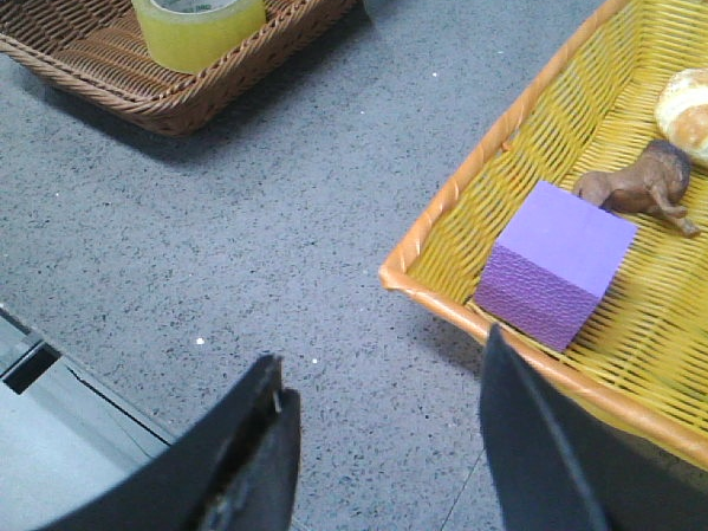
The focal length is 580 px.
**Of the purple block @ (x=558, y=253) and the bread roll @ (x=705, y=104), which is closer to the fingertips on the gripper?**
purple block

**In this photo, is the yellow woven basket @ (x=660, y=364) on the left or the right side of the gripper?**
right

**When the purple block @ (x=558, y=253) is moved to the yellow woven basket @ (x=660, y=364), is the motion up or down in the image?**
down

